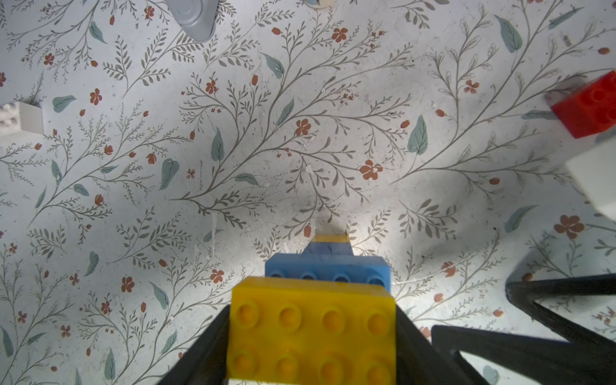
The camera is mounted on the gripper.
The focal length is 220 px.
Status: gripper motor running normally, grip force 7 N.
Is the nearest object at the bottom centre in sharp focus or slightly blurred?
Slightly blurred
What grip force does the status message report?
The reported grip force is 7 N.
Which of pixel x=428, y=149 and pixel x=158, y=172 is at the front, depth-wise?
pixel x=428, y=149
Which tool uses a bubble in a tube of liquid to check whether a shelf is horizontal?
A spirit level
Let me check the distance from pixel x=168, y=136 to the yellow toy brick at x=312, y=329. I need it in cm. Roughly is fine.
24
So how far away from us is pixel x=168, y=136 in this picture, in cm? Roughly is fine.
23
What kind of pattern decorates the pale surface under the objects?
Leafy vines with small flowers
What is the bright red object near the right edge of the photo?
A toy building brick
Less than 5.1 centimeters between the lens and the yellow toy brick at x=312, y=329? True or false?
false
